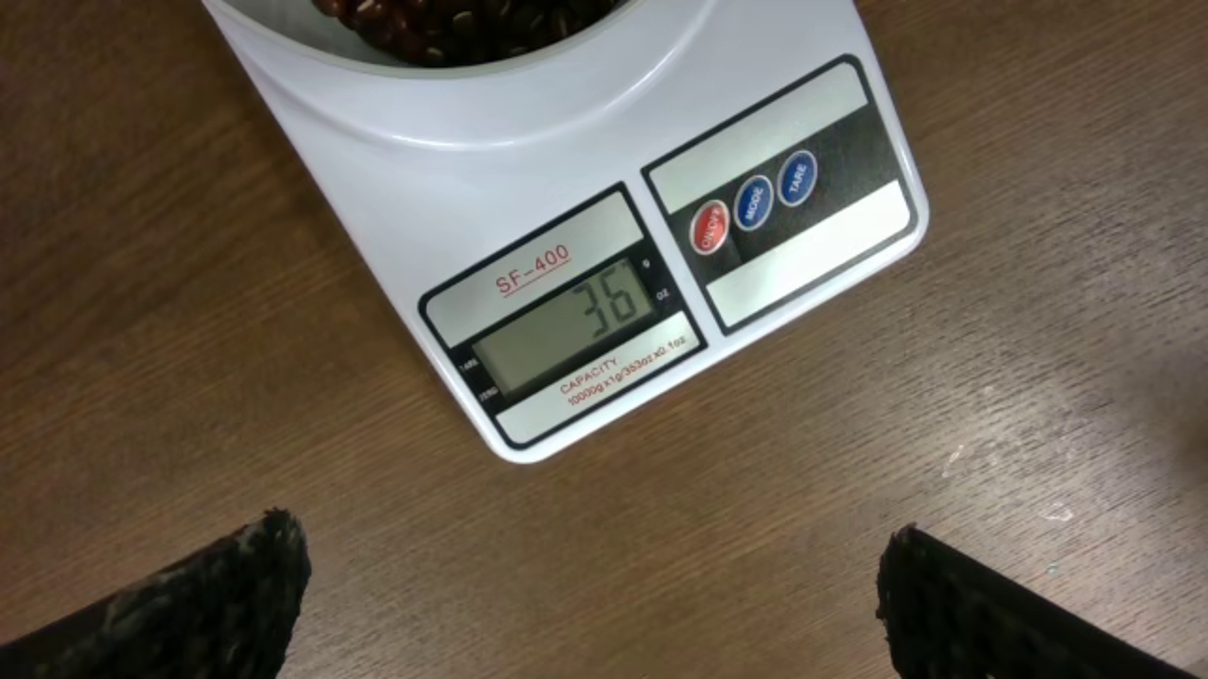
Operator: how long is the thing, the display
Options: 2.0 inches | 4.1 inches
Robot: 2.0 inches
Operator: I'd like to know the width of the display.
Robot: 0.7 inches
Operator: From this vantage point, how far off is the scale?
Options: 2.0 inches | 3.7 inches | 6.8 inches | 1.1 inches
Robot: 6.8 inches
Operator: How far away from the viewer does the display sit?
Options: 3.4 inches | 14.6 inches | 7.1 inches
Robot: 7.1 inches
